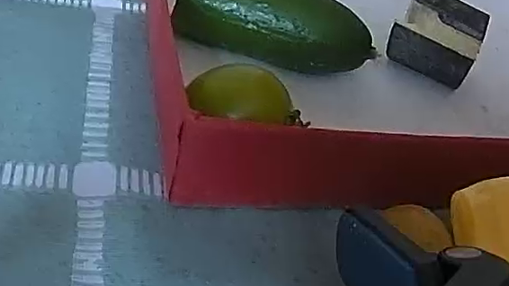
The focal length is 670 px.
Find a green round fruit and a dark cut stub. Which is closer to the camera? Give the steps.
Green round fruit: at (239, 93), depth ≈ 19.0 cm
Dark cut stub: at (437, 34), depth ≈ 24.7 cm
Comparison: 19.0 < 24.7
Closer to the camera: green round fruit
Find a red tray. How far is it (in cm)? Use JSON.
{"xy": [440, 167], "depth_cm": 19.1}
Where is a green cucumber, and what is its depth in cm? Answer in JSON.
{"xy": [273, 16], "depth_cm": 24.0}
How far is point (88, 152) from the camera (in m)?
0.21
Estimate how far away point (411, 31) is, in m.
0.25
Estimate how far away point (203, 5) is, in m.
0.25
